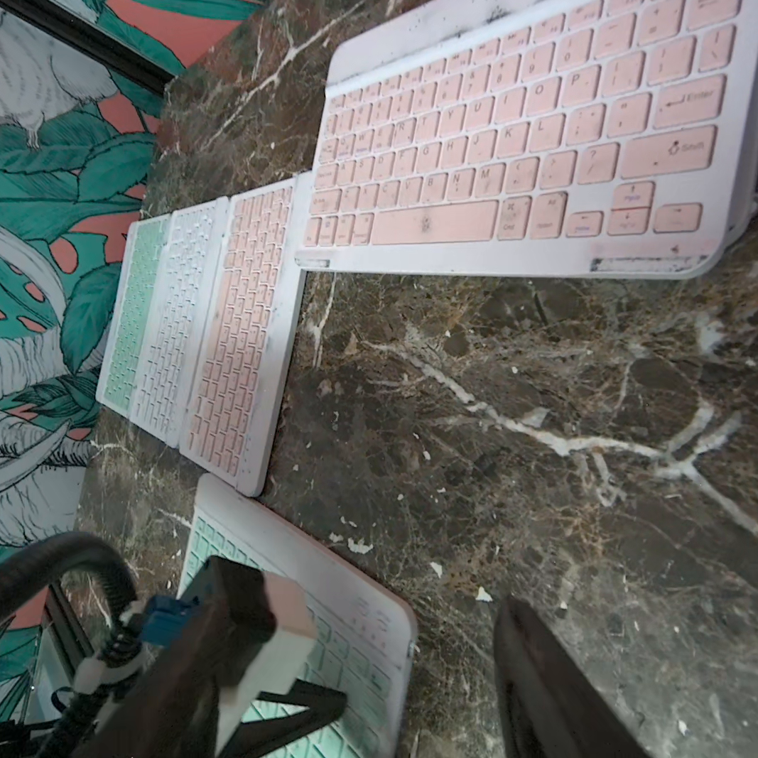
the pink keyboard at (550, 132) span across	4.7 inches
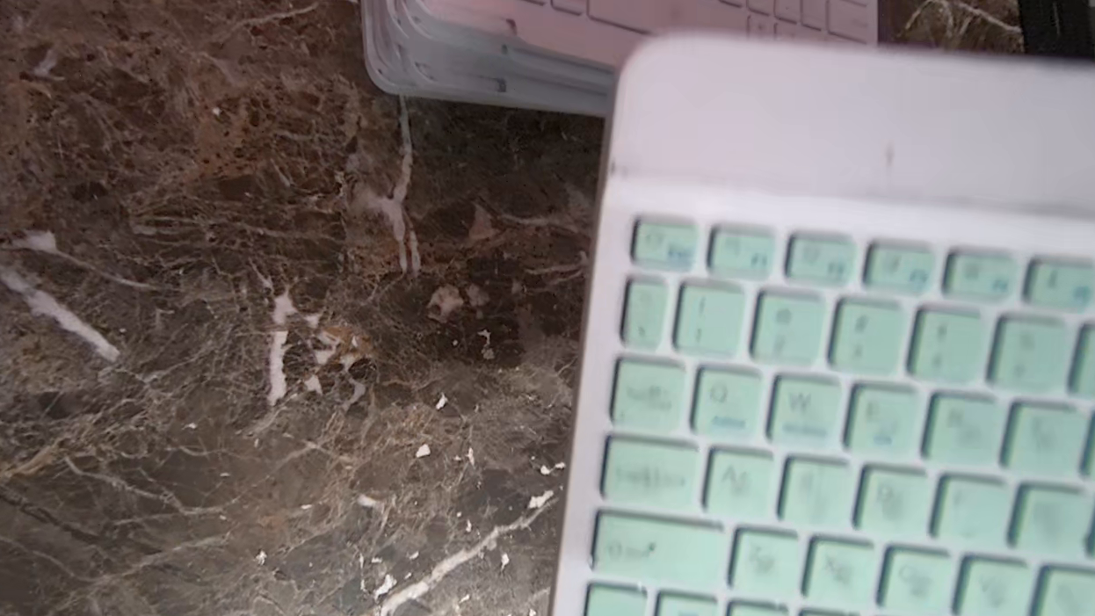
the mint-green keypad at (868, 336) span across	0.6 inches
